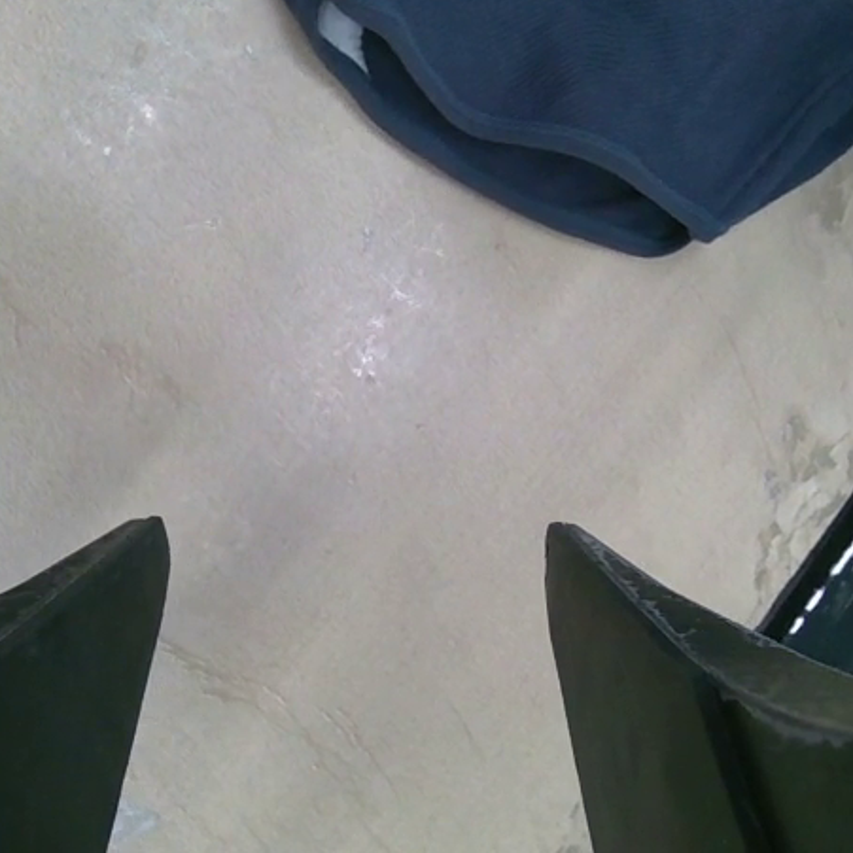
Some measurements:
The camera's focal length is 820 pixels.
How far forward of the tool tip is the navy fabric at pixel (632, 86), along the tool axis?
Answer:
Roughly 163 mm.
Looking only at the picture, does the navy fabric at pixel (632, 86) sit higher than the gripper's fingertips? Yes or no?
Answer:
Yes.
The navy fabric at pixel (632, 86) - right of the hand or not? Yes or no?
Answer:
Yes
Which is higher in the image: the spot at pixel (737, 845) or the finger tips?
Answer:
The finger tips.
